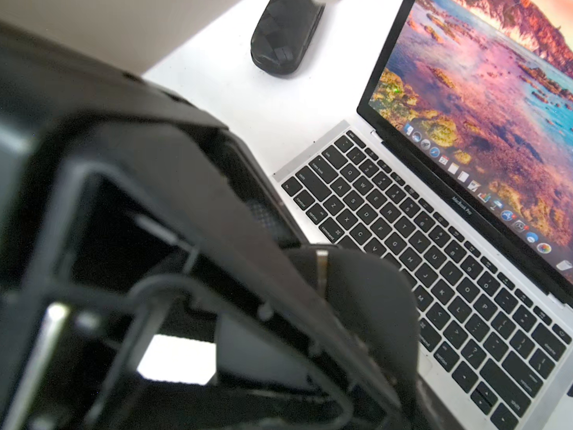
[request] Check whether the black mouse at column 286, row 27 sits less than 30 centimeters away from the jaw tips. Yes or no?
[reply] No
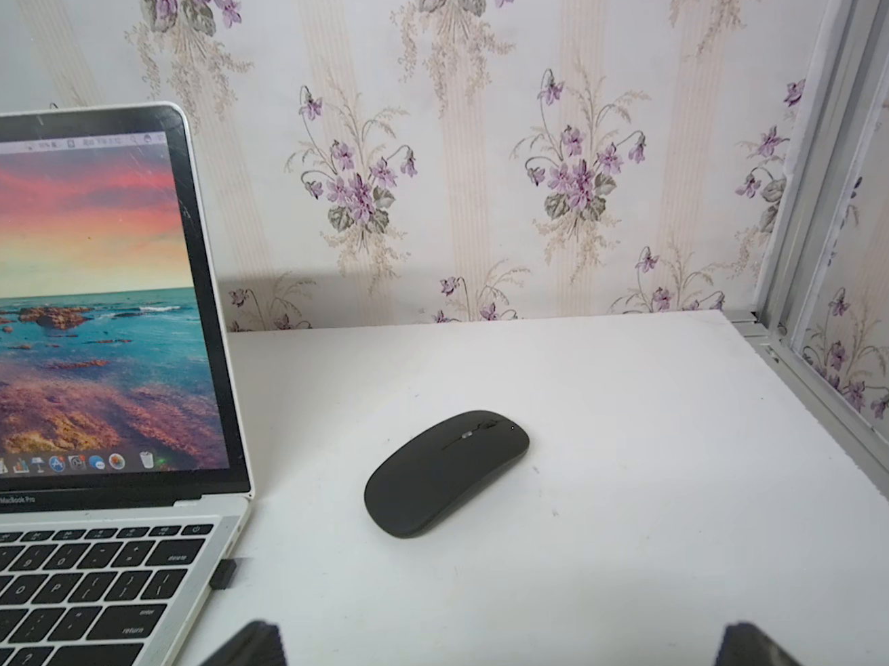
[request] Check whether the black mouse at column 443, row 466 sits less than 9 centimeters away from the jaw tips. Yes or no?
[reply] No
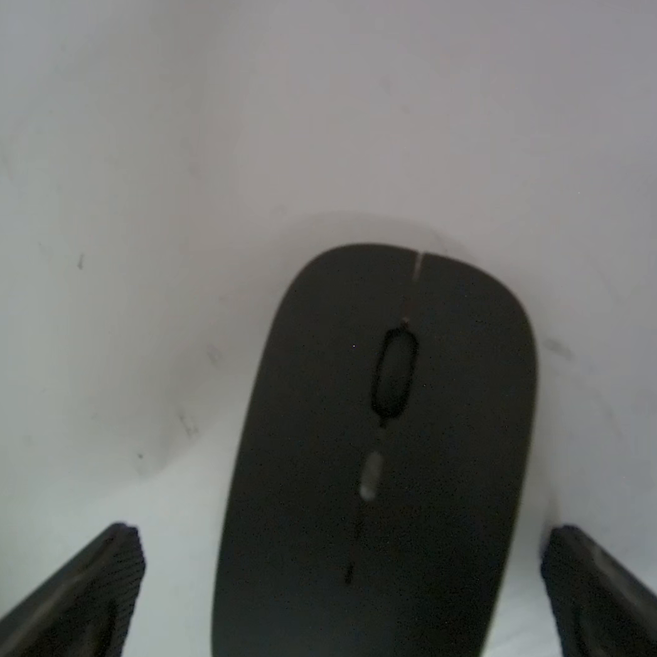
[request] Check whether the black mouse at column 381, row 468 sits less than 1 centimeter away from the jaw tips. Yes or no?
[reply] No
